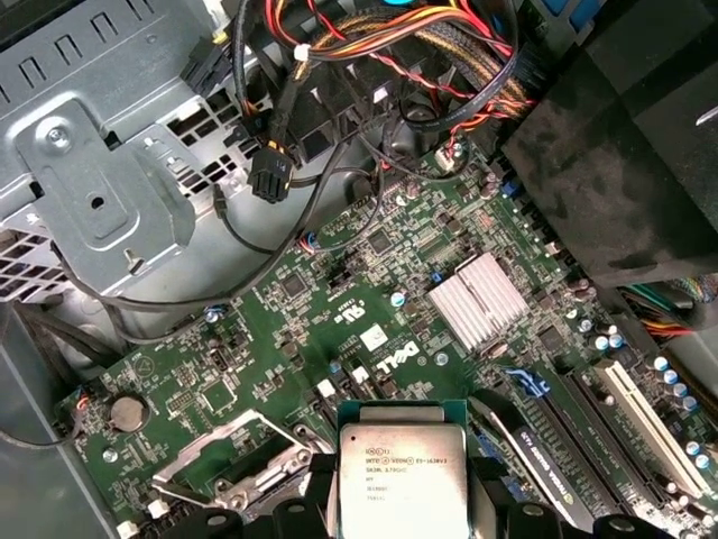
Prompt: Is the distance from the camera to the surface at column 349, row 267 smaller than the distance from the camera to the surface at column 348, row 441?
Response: no

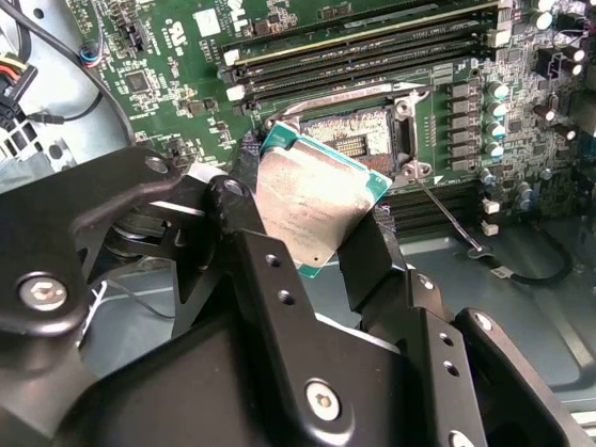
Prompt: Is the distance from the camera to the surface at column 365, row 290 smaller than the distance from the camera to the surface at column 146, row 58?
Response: yes

